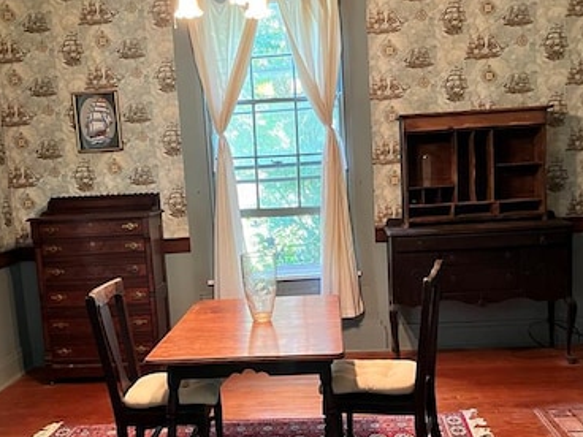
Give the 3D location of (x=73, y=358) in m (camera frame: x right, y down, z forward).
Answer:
(-1.43, 0.92, 4.69)

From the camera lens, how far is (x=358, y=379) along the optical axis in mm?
2888

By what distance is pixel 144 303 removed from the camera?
15.4 feet

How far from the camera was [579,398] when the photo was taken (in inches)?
155

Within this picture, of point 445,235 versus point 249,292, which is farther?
point 445,235

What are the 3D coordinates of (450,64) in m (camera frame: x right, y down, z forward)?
(1.05, -1.02, 4.94)

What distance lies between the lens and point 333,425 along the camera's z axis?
261 cm

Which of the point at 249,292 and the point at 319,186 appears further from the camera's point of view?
the point at 319,186

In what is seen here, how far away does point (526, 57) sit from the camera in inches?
194

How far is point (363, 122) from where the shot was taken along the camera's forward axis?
4.97 metres

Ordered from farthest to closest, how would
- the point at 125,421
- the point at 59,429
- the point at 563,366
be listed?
the point at 563,366 → the point at 59,429 → the point at 125,421

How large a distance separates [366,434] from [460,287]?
1.44 m

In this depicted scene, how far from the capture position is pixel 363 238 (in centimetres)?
503

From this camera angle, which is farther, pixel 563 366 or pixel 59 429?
pixel 563 366

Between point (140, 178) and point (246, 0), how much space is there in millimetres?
2460

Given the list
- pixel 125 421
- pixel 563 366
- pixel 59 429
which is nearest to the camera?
pixel 125 421

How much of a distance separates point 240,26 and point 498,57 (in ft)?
5.64

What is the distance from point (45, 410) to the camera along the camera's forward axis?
4.19m

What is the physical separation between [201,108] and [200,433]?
8.90 feet

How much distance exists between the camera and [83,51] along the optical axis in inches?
199

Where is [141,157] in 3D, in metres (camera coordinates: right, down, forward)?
(-1.04, -0.42, 5.08)

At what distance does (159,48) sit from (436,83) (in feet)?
6.17

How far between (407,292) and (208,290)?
1421 mm
